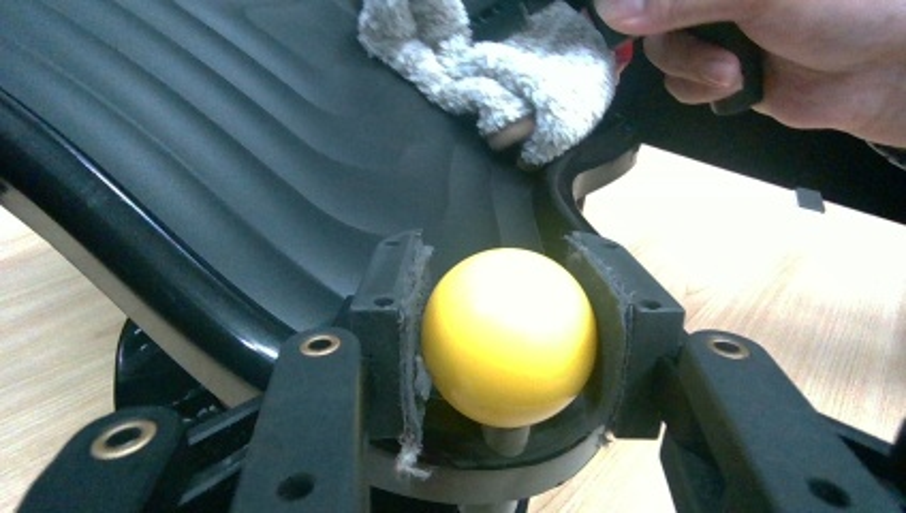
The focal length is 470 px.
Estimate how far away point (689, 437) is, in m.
0.067
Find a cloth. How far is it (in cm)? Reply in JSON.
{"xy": [503, 65], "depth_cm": 19.2}
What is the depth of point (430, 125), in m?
0.198
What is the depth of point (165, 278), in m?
0.105
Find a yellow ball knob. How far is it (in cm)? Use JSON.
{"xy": [509, 332], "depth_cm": 7.9}
